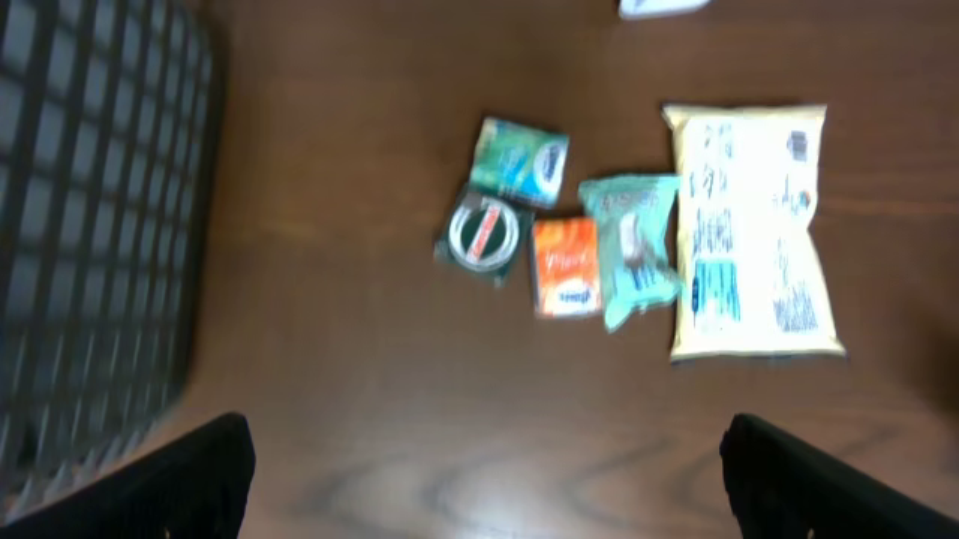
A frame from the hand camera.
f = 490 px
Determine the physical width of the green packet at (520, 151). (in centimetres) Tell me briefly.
7.2 cm or so.

